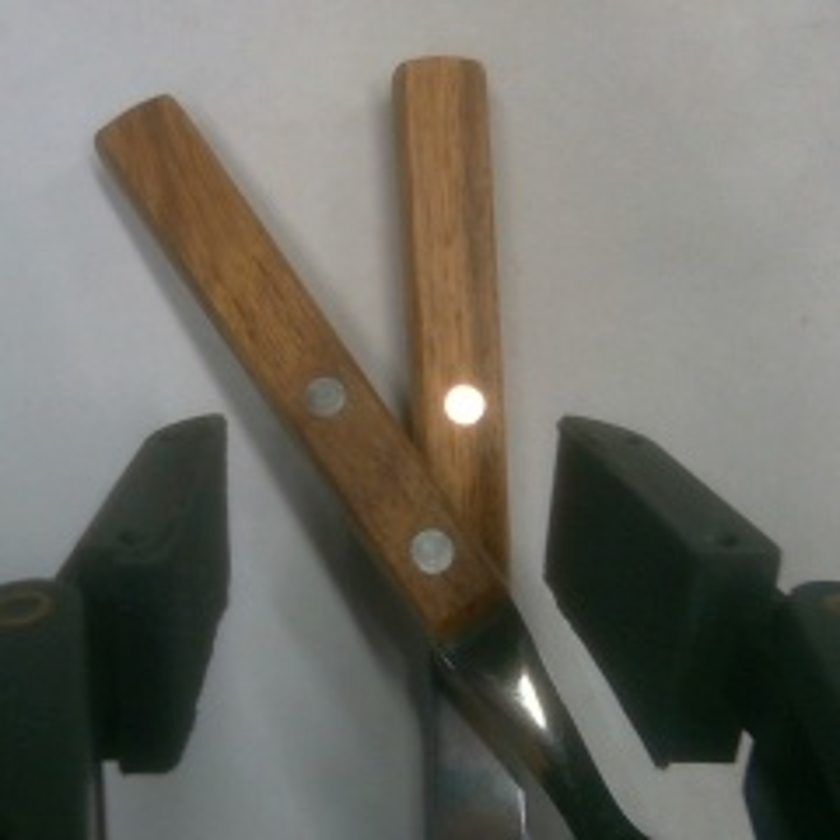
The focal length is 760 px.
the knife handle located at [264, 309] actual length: 0.10 m
